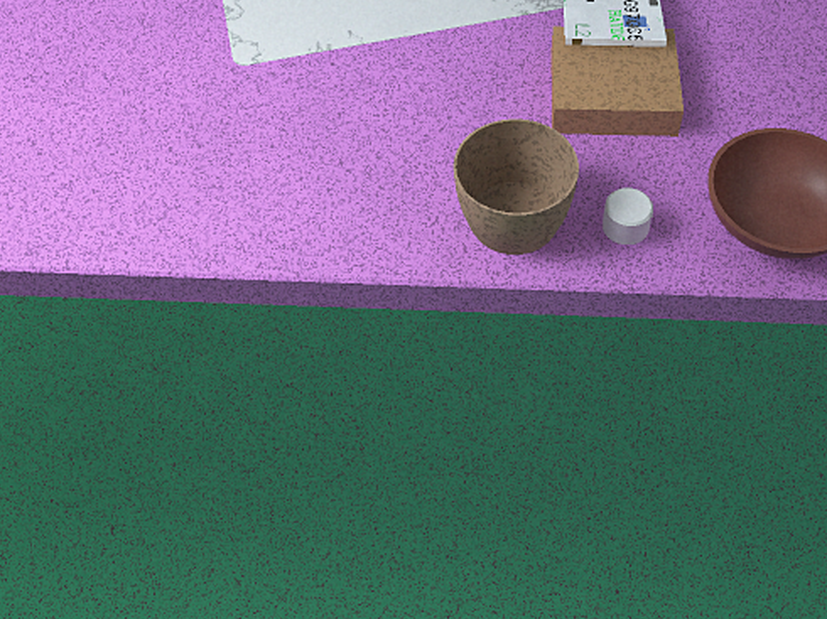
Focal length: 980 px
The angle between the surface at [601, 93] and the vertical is 90°.
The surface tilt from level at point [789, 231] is 0°.
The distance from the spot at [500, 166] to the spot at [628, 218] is 3 inches.
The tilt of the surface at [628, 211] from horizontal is 0°.
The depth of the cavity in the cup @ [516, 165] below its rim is 2 inches.
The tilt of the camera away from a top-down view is 32°.
